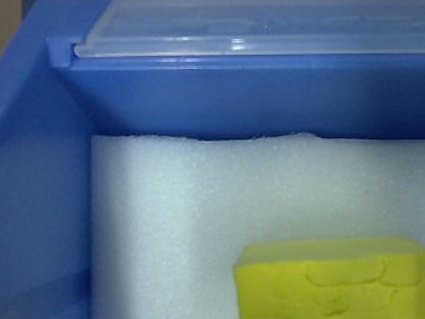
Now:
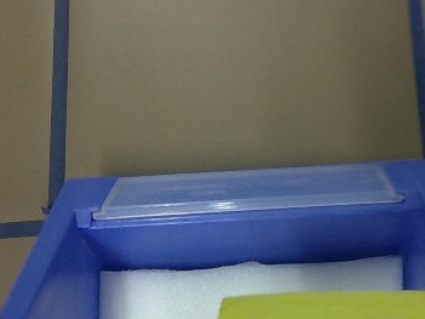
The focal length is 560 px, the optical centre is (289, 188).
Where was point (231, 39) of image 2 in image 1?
out of view
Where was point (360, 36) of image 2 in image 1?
out of view
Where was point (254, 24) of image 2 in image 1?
out of view
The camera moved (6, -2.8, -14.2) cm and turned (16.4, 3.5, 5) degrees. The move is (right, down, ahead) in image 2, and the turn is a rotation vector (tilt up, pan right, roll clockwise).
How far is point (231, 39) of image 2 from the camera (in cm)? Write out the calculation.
Match in image 1: out of view, so can't triangulate
Depth: about 39.1 cm
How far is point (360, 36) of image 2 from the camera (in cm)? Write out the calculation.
Match in image 1: out of view, so can't triangulate
Depth: about 39.4 cm
